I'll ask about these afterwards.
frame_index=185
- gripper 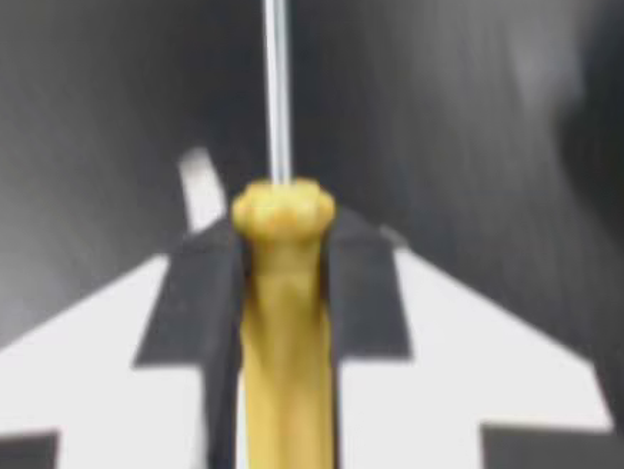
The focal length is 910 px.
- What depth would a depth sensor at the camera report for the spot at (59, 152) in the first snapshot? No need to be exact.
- 29cm
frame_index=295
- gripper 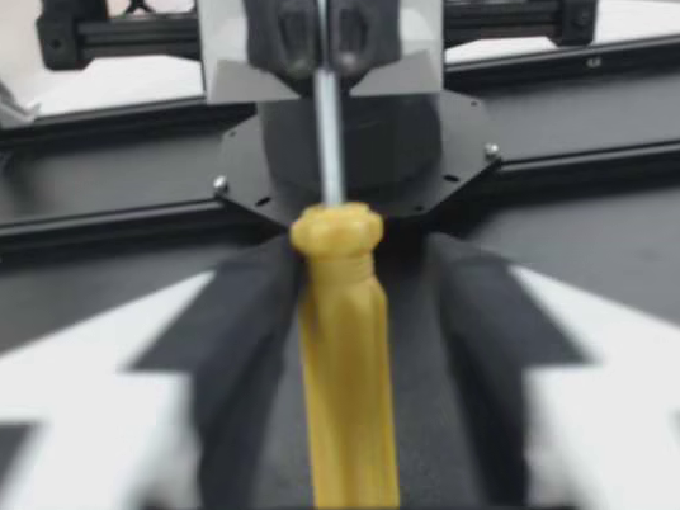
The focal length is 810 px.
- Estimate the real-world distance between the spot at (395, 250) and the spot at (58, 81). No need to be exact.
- 39cm
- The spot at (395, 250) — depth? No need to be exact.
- 53cm
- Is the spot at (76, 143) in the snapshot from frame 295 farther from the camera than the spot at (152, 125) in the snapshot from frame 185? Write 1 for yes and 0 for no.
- 1
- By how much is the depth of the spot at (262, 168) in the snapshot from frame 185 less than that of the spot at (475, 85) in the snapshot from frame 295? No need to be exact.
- 43cm
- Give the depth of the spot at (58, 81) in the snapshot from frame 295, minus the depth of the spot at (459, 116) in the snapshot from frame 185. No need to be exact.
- 45cm
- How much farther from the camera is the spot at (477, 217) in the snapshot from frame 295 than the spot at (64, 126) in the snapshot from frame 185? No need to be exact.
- 26cm
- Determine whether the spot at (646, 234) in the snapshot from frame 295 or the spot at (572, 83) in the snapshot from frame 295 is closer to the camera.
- the spot at (646, 234) in the snapshot from frame 295
